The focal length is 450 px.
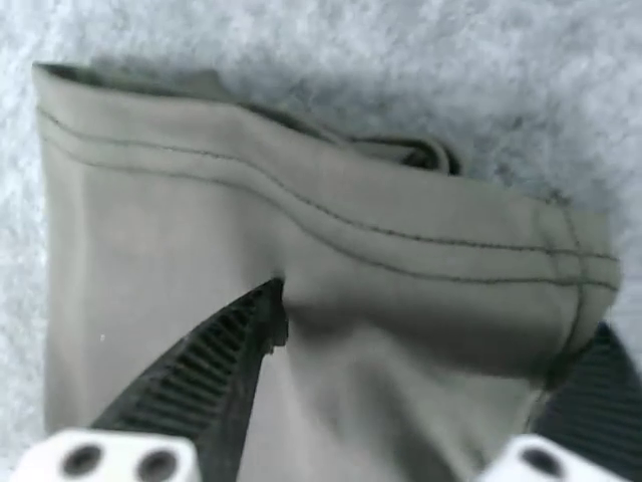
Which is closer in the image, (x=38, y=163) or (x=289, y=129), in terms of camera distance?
(x=289, y=129)

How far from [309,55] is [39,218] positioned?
0.12 meters

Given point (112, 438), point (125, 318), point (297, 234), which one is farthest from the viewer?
point (125, 318)

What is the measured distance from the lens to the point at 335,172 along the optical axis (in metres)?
0.12

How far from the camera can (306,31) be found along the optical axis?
124mm

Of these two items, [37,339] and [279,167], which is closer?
[279,167]

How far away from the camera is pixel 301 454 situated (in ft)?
0.50

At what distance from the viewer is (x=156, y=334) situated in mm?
160

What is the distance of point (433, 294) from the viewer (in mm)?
124

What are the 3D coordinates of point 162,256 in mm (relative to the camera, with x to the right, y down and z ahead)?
(-51, 7, 151)

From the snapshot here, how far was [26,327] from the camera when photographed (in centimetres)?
19.2

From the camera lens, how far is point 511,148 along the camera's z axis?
119 mm

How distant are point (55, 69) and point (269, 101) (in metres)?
0.07

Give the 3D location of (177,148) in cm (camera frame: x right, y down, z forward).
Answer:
(-4.2, -2.6, 13.8)

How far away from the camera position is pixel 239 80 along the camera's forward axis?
13.5 cm

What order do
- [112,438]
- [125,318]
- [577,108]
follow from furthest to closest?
[125,318] > [577,108] > [112,438]

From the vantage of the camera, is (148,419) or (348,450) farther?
(348,450)

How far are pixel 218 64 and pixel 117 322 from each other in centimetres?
9.6

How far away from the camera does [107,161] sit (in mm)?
146

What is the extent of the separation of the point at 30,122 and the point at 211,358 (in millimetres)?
119

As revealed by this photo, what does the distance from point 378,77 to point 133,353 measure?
0.411 ft

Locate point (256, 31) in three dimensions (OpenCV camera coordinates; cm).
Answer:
(-1.7, -5.7, 12.9)

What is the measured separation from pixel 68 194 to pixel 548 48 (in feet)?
0.49
